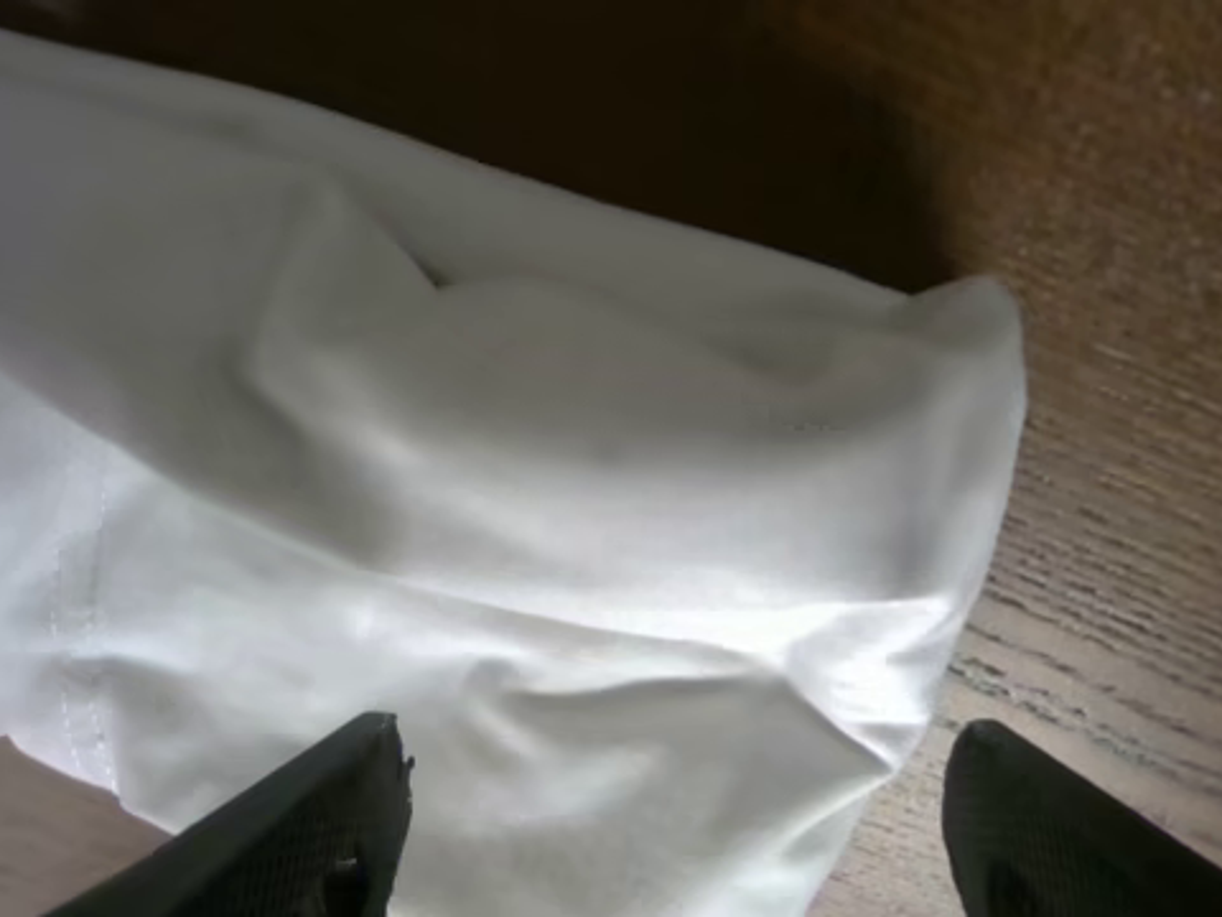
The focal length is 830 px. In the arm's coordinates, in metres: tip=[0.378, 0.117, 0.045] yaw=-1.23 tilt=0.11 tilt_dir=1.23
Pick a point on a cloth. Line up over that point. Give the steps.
Cloth: pixel (594, 548)
Spot straight below the gripper: (692, 614)
Gap right in the picture ≈ -0.014 m
Gap up in the picture ≈ 0.011 m
Picture right, in the arm's axes = (cos(yaw), sin(yaw)) = (cos(-1.23), sin(-1.23)) = (0.334, -0.942)
Picture up, in the arm's axes = (-sin(yaw), cos(yaw)) = (0.942, 0.334)
Move = gap right · picture right + gap up · picture up = -0.014 · (0.334, -0.942) + 0.011 · (0.942, 0.334) = (0.006, 0.017) m
Target = tip + move = (0.378, 0.117) + (0.006, 0.017) = (0.384, 0.134) m
Length of the move = √(0.006² + 0.017²) = 0.018 m
Lined up already (within 0.02 m)? 0.018 < 0.02, so yes
